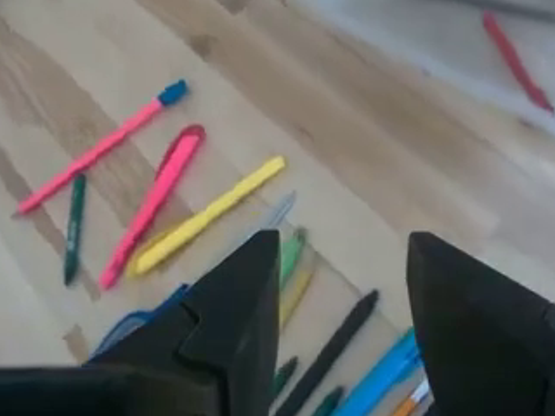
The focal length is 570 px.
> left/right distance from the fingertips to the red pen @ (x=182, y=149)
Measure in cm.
left: 9.1
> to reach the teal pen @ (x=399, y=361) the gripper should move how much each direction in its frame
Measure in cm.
right: 5.1, down: 16.5, forward: 16.4
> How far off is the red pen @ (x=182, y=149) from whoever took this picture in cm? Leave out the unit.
42.1
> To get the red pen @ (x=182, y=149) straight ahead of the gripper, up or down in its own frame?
down
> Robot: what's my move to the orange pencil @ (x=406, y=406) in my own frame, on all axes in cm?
right: 5.4, down: 18.6, forward: 15.1
